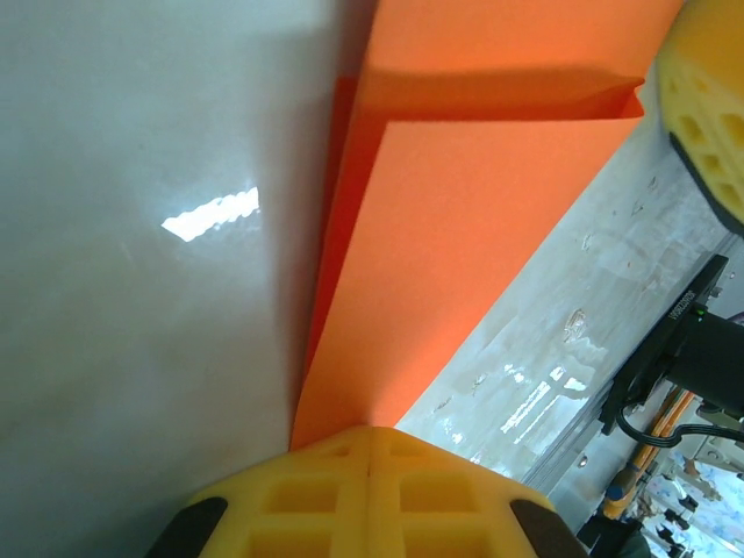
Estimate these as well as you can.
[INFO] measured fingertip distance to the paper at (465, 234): 5 centimetres
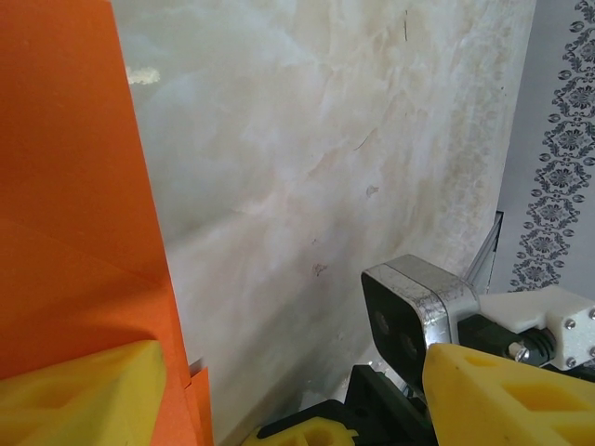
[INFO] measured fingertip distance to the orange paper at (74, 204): 6 centimetres
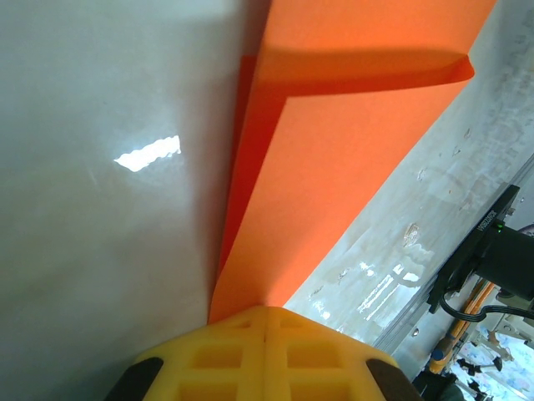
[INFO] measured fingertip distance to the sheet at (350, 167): 5 centimetres
